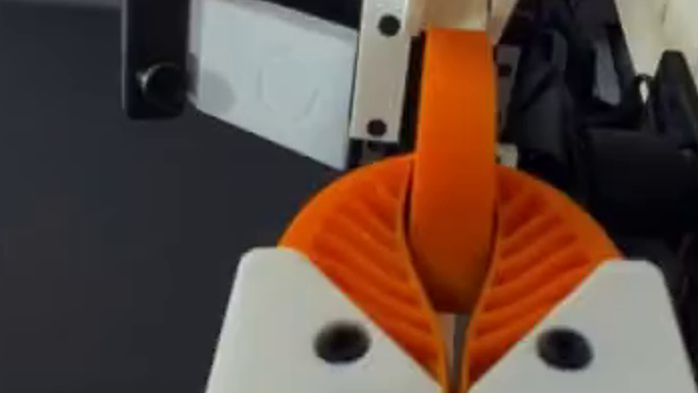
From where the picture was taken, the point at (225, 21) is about 0.32m away.
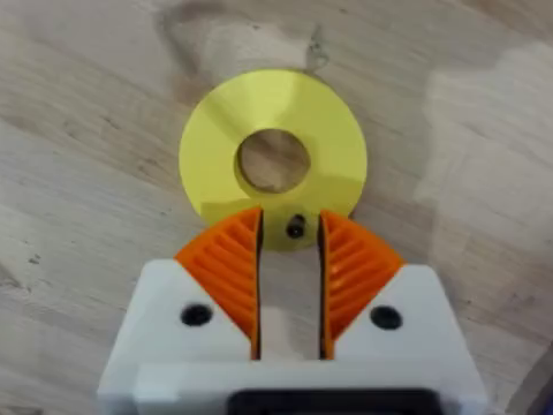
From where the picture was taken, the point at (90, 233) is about 0.24m away.
